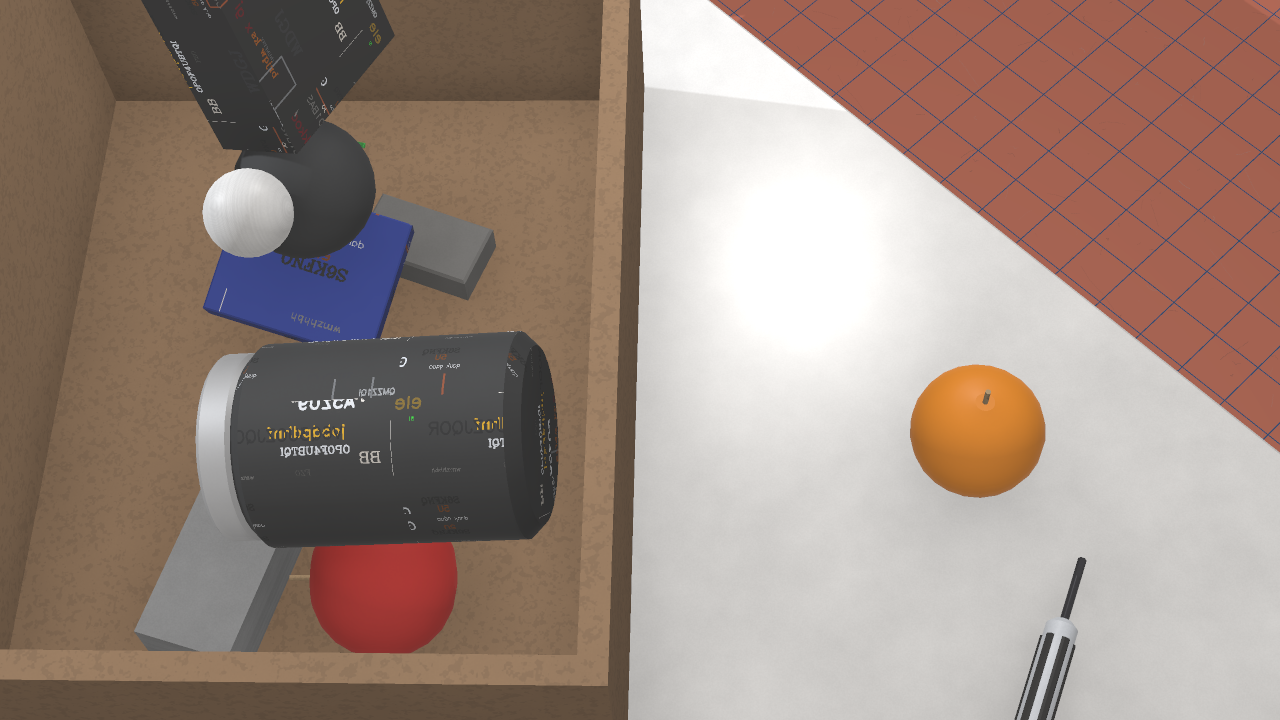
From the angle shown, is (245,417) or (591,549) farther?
(245,417)

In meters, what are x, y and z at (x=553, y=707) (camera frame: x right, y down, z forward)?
(-0.032, 0.130, 0.703)

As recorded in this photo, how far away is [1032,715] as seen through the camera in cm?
83.0

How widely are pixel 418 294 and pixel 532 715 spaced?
0.308 metres

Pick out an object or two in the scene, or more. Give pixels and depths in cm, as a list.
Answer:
- ball (248, 212): 82.0 cm
- block (441, 247): 95.1 cm

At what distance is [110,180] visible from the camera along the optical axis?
1000 millimetres

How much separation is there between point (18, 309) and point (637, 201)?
11.83 inches

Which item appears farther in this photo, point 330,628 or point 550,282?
point 550,282

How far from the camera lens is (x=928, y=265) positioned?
0.962 m

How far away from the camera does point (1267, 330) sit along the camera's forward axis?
1672mm

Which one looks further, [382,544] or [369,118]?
[369,118]

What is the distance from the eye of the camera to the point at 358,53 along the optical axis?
87.5 centimetres

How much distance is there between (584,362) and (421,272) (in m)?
0.095

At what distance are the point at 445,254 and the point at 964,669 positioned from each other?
327mm

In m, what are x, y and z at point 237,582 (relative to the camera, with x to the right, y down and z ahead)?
(-0.182, 0.101, 0.849)

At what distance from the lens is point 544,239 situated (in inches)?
38.33

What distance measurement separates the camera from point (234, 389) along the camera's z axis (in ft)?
2.547

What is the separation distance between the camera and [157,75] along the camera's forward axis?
3.297 ft
